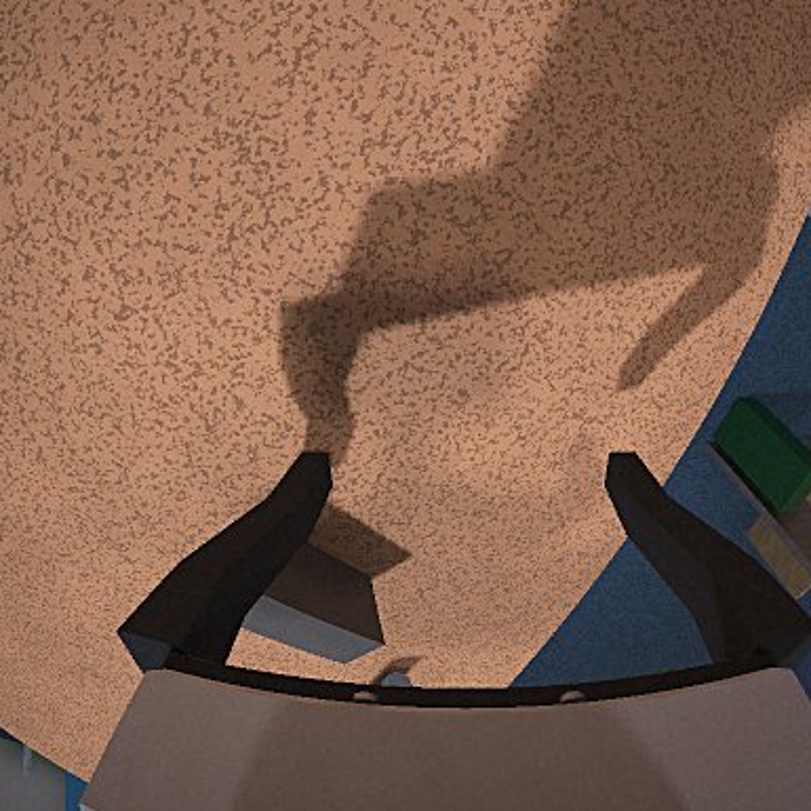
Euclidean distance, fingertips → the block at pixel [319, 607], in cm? 7.7 centimetres
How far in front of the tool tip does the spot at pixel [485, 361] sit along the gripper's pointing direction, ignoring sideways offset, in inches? 0.5 inches
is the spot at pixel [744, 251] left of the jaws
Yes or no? no
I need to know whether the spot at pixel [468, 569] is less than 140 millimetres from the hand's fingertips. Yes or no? yes
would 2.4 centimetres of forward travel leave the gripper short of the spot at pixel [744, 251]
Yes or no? yes
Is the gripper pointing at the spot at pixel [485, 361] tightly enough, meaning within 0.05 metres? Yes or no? yes
